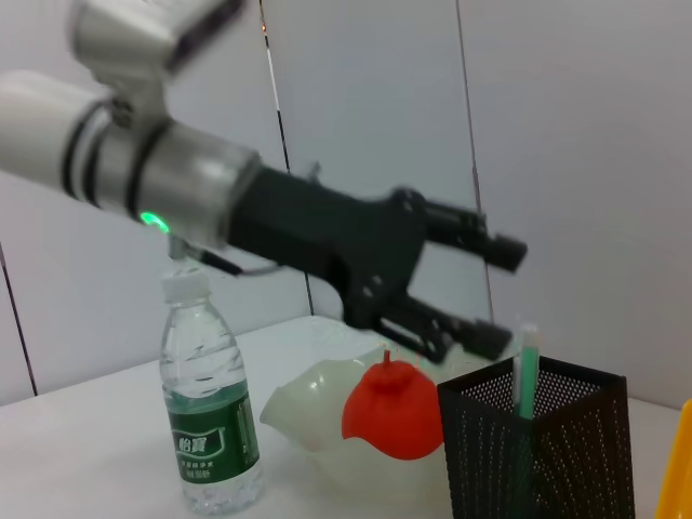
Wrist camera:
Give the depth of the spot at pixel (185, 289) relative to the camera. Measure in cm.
46.1
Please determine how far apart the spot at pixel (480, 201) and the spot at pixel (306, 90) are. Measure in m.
0.354
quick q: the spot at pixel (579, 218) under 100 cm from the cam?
Yes
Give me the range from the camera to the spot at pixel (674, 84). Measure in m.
0.476
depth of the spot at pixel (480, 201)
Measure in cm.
66.9
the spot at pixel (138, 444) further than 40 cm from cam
Yes
